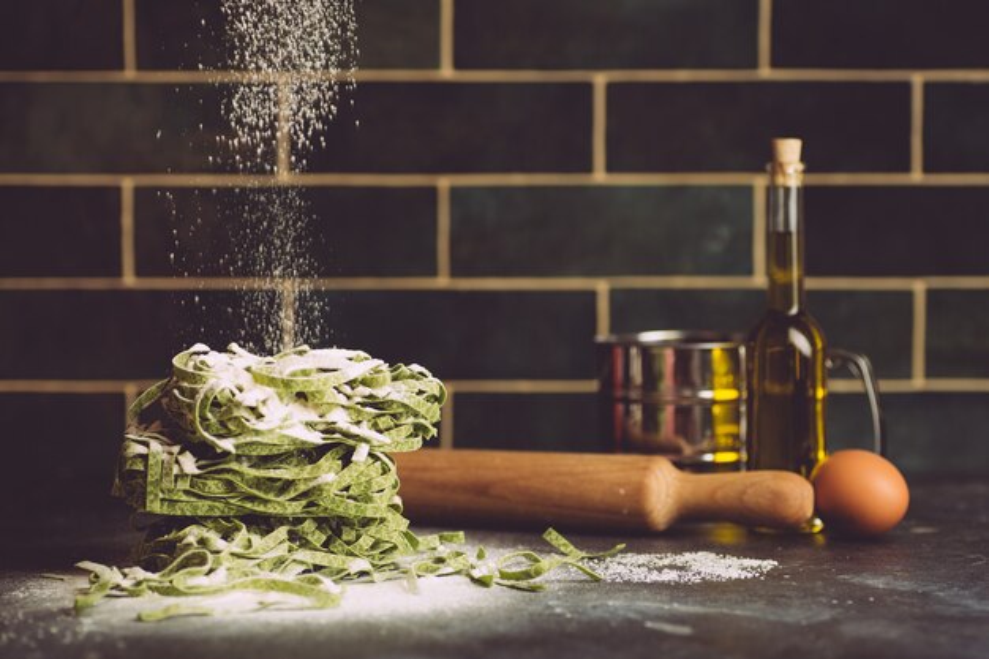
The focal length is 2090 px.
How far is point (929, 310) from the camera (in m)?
1.486
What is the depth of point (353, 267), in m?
1.478
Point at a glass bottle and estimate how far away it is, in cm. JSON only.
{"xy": [787, 338], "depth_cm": 125.5}
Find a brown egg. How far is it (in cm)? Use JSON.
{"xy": [860, 493], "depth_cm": 118.1}
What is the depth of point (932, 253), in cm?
148.2
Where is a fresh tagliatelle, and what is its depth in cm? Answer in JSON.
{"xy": [285, 482], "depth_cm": 107.9}
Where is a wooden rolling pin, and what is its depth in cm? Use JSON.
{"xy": [591, 490], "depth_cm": 119.8}
